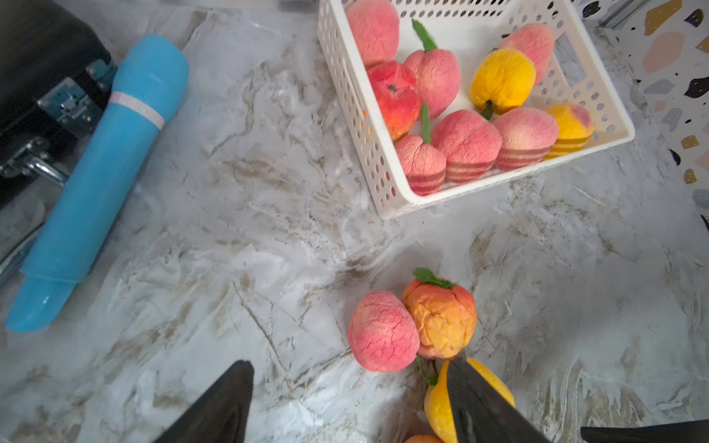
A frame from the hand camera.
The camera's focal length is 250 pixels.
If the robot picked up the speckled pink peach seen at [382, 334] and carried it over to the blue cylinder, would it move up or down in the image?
up
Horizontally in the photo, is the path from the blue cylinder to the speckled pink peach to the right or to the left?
right
